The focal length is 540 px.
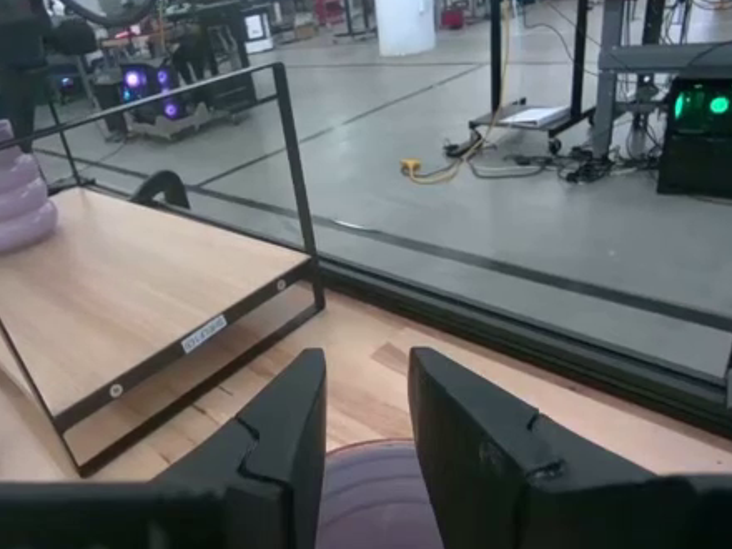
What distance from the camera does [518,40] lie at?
519.4cm

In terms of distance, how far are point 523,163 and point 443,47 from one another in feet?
9.89

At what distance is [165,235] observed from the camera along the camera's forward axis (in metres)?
0.47

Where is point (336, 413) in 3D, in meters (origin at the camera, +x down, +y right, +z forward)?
(0.082, -0.018, 0.318)

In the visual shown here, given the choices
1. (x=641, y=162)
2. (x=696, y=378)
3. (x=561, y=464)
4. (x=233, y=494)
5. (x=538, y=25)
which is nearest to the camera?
(x=233, y=494)

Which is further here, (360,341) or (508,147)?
(508,147)

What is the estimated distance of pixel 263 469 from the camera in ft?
0.20

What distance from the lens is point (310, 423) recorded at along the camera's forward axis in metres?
0.07

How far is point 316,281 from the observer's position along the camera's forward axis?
40.4 cm

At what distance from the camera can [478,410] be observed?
0.254ft

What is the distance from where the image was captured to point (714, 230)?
2257mm

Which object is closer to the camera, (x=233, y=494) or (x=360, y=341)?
(x=233, y=494)

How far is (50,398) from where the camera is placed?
27.9 cm

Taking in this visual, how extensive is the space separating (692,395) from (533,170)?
295.2 cm

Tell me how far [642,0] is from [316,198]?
6.220ft

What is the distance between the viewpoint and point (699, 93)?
2379 mm

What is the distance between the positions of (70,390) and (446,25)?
255.18 inches

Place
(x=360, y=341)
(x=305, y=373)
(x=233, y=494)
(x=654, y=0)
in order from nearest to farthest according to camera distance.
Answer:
(x=233, y=494) < (x=305, y=373) < (x=360, y=341) < (x=654, y=0)

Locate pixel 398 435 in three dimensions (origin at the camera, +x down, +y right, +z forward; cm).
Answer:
(8.8, 1.7, 30.0)

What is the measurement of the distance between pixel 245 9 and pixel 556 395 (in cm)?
515.1

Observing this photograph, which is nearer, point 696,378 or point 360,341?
point 696,378

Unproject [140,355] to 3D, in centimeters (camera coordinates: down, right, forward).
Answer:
(4.7, -13.2, 30.5)

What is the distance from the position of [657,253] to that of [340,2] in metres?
4.42
